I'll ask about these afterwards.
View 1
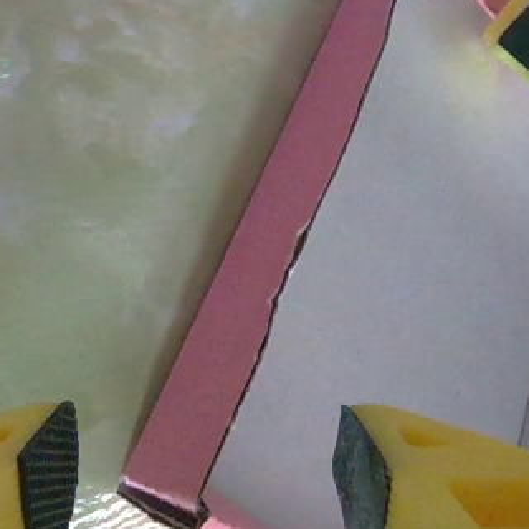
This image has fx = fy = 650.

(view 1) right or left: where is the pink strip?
Left
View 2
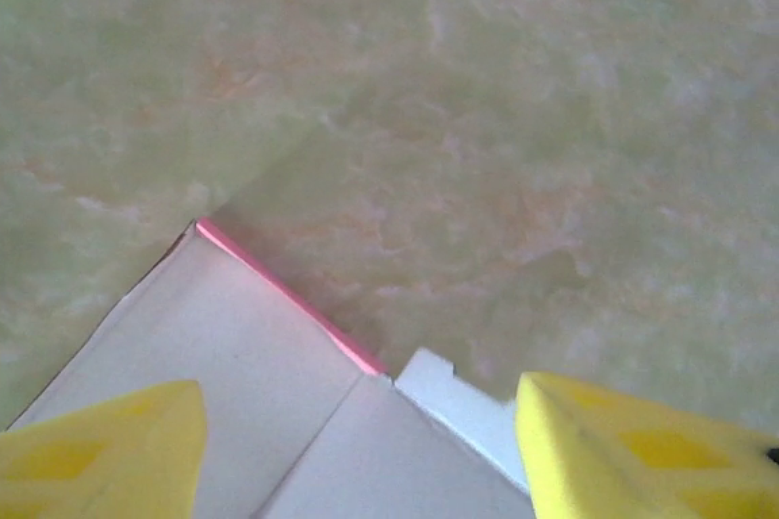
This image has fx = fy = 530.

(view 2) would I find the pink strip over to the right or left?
Left
